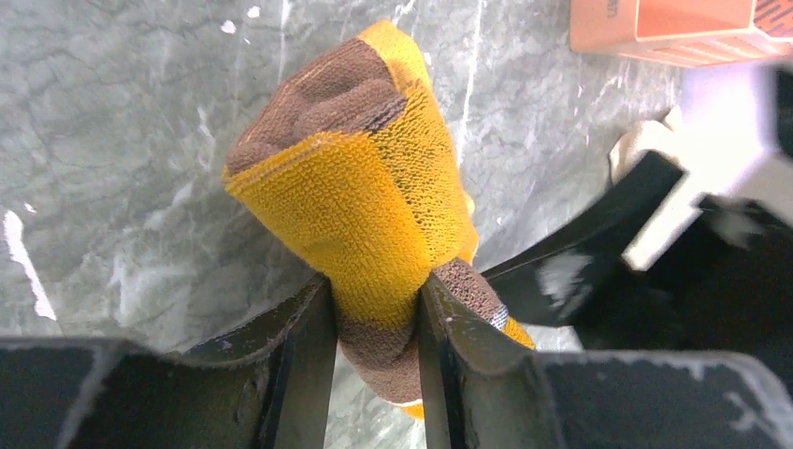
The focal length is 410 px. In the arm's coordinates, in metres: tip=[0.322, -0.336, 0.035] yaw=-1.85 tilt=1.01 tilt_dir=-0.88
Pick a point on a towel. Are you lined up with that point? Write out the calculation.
Towel: pixel (342, 175)
Spot straight below the gripper: (334, 261)
Offset right in the picture ≈ -0.034 m
Offset up in the picture ≈ 0.036 m
Picture right, in the arm's axes = (cos(yaw), sin(yaw)) = (cos(-1.85), sin(-1.85)) = (-0.276, -0.961)
Picture up, in the arm's axes = (-sin(yaw), cos(yaw)) = (0.961, -0.276)
Move = offset right × picture right + offset up × picture up = -0.034 × (-0.276, -0.961) + 0.036 × (0.961, -0.276) = (0.044, 0.023) m
Target = tip + move = (0.322, -0.336) + (0.044, 0.023) = (0.366, -0.313) m
Distance to move = √(0.044² + 0.023²) = 0.050 m
Lined up (within 0.02 m)? 0.050 ≥ 0.02, so no
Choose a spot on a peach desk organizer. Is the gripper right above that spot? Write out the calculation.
Peach desk organizer: pixel (692, 33)
Spot straight below the gripper: (334, 261)
Offset right in the picture ≈ 0.220 m
Offset up in the picture ≈ 0.130 m
Picture right, in the arm's axes = (cos(yaw), sin(yaw)) = (cos(-1.85), sin(-1.85)) = (-0.276, -0.961)
Picture up, in the arm's axes = (-sin(yaw), cos(yaw)) = (0.961, -0.276)
Move = offset right × picture right + offset up × picture up = 0.220 × (-0.276, -0.961) + 0.130 × (0.961, -0.276) = (0.064, -0.247) m
Target = tip + move = (0.322, -0.336) + (0.064, -0.247) = (0.386, -0.583) m
Distance to move = √(0.064² + (-0.247)²) = 0.255 m
Lined up (within 0.02 m)? 0.255 ≥ 0.02, so no
